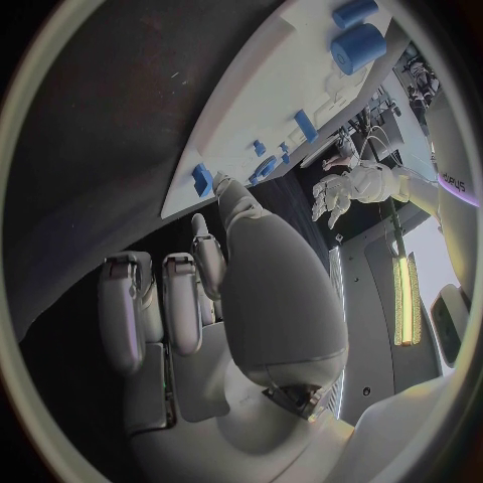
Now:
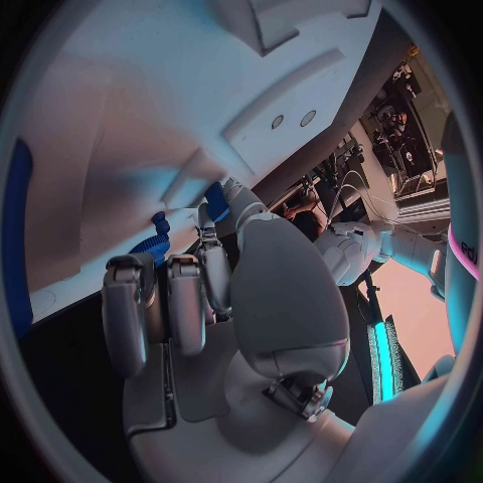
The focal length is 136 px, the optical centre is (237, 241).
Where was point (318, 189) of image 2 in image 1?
[354, 140]
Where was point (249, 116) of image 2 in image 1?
[317, 114]
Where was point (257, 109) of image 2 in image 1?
[320, 111]
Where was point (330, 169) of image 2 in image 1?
[363, 122]
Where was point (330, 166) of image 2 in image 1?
[363, 119]
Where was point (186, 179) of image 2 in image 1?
[294, 135]
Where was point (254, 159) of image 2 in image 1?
[314, 126]
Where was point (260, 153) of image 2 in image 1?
[317, 123]
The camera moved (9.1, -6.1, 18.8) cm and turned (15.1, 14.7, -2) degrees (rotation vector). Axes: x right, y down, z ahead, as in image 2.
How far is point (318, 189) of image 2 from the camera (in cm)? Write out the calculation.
Match in image 1: (354, 140)
Lens distortion: too large to triangulate
Depth ≈ 122.0 cm
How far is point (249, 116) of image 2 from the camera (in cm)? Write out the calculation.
Match in image 1: (317, 114)
Lens distortion: too large to triangulate
Depth ≈ 7.9 cm
